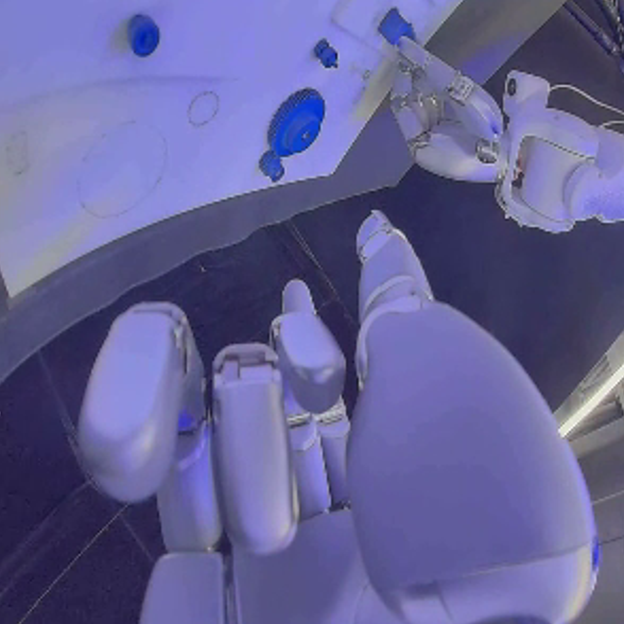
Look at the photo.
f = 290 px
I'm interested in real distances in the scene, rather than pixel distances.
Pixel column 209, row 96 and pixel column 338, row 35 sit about 11.5 centimetres from each other.
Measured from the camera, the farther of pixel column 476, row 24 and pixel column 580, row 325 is pixel column 580, row 325.
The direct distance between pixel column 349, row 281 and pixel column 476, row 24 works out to 65.2 centimetres.
